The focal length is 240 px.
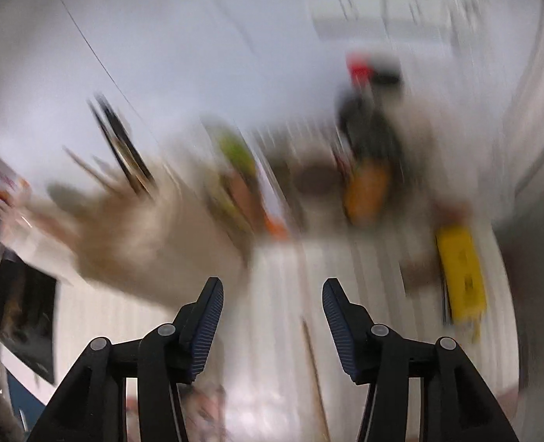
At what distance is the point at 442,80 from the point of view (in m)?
0.234

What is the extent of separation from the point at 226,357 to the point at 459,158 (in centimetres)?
42.2

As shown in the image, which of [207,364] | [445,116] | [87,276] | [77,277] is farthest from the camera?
[77,277]

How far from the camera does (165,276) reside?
217 millimetres

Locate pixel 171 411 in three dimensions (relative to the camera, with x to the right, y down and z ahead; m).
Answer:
(-0.026, 0.048, 0.042)

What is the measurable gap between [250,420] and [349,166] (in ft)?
1.239

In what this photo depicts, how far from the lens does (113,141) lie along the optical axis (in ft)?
0.681

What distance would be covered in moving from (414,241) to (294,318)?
22.6 cm

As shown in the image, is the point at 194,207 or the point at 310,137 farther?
the point at 310,137

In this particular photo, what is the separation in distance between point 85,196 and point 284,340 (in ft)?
1.752

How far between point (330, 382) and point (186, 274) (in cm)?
24.2

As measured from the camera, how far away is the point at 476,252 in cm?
28.6

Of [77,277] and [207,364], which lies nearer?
[207,364]

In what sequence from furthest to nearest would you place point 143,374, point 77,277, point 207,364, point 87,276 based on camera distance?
point 77,277, point 207,364, point 87,276, point 143,374

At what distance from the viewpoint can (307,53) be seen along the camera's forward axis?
0.819 feet

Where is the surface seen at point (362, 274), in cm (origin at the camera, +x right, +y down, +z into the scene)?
(13.6, 8.1, 33.7)

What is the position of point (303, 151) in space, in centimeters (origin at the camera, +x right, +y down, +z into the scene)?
(4.5, -10.0, 33.5)

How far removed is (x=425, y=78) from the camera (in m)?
0.251

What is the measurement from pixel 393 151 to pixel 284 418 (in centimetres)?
37.1

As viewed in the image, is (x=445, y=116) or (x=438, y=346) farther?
(x=445, y=116)

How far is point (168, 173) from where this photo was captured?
214 millimetres

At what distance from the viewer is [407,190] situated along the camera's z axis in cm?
29.0

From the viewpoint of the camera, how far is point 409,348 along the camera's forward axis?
0.067m
